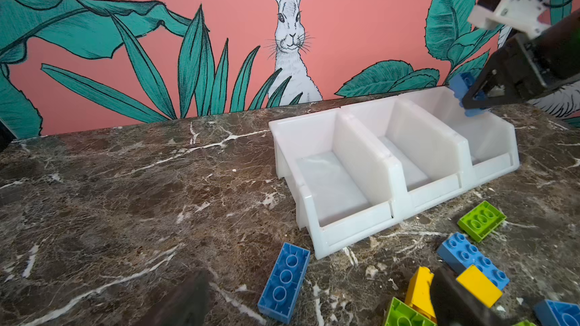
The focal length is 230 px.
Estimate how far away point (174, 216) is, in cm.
30.1
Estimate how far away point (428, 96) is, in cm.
44.4
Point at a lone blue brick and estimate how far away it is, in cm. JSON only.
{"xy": [284, 282], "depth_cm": 22.7}
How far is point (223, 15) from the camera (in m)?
0.421
